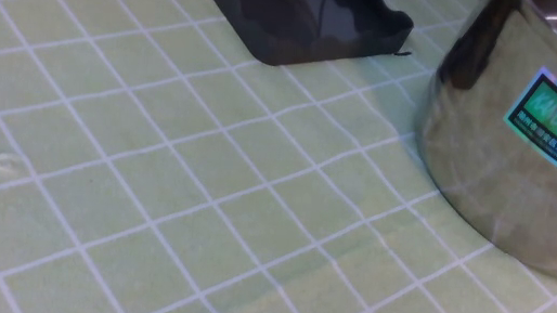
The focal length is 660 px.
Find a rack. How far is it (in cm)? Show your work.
Pixel: (303, 13)
Opposite edges: (225, 17), (410, 17)
Span in the image = 410 - 225 = 185 px
Actual span ~ 14.5 cm
Depth = focal length * actual span / span in the image = 660 * 14.5 / 185 = 51.7 cm
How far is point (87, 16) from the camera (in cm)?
41.9
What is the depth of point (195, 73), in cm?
42.0
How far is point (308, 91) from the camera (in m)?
0.444
